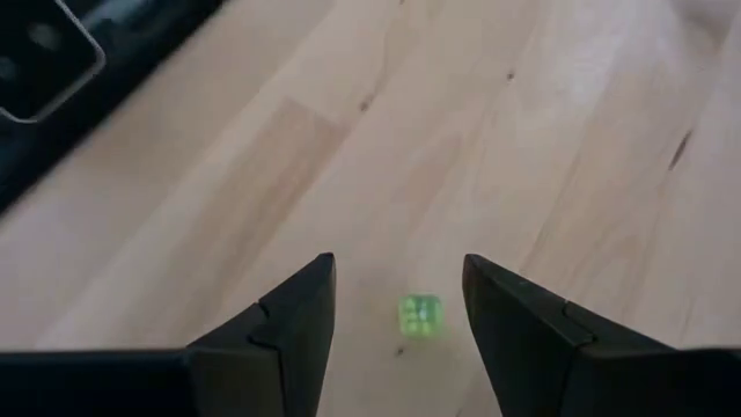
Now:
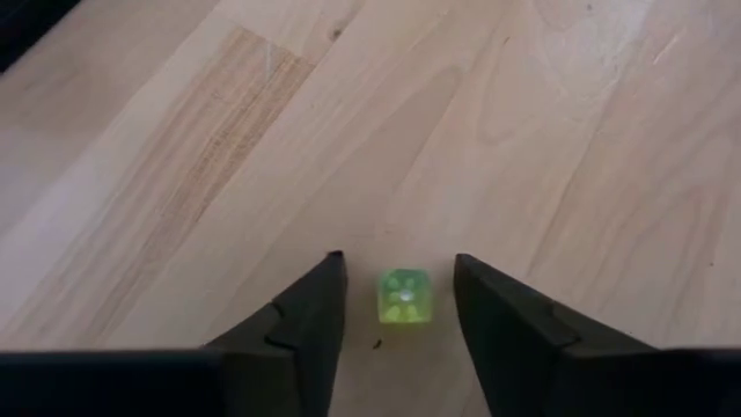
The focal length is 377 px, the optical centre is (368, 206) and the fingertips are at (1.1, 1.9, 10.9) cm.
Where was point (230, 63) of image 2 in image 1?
[282, 127]
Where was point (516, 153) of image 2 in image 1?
[505, 204]
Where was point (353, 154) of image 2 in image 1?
[380, 203]
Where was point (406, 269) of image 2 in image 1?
[422, 294]
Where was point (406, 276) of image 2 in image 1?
[421, 300]
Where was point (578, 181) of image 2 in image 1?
[550, 226]
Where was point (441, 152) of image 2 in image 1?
[448, 203]
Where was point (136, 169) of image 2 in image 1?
[211, 212]
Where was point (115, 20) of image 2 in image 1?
[187, 90]
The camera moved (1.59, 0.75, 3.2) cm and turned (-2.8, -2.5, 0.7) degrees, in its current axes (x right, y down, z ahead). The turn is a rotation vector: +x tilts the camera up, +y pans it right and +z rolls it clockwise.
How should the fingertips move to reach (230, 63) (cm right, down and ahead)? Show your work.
In image 1: (282, 127)
Lens distortion: small
Corrected for the turn = (282, 127) rotated by (2.8, 2.5, -0.7) degrees = (297, 109)
Parallax in x = 297 - 230 = 67 px
Pixels from centre = 297 - 368 = -71 px
Depth = (focal length · move right - pixels from centre · move ahead) / parallax = (377 · 1.59 - (-71) · 3.2) / 67 = (599.43 - (-227.2)) / 67 = 826.63 / 67 = 12.3 cm
Right of the camera = (x - centre x) · depth / focal length = (230 - 368) · 12.3 / 377 = -4.5 cm
Down from the camera = (y - centre y) · depth / focal length = (63 - 206) · 12.3 / 377 = -4.7 cm
From the fingertips = (right, down, depth) - fingertips = (-4.5, -4.7, 12.3) - (1.1, 1.9, 10.9) = (-5.6, -6.6, 1.4) cm
If I closed now, would that point be between the fingertips? no
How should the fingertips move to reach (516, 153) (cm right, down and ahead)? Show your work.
In image 1: (505, 204)
Lens distortion: small
Corrected for the turn = (505, 204) rotated by (2.8, 2.5, -0.7) degrees = (524, 184)
Parallax in y = 184 - 153 = 31 px
Pixels from centre = 184 - 206 = -22 px
Depth = (focal length · move down - pixels from centre · move ahead) / parallax = (377 · 0.75 - (-22) · 3.2) / 31 = (282.75 - (-70.4)) / 31 = 353.15 / 31 = 11.4 cm
Right of the camera = (x - centre x) · depth / focal length = (516 - 368) · 11.4 / 377 = 4.5 cm
Down from the camera = (y - centre y) · depth / focal length = (153 - 206) · 11.4 / 377 = -1.6 cm
From the fingertips = (right, down, depth) - fingertips = (4.5, -1.6, 11.4) - (1.1, 1.9, 10.9) = (3.4, -3.5, 0.5) cm
If I closed now, would that point be between the fingertips? no
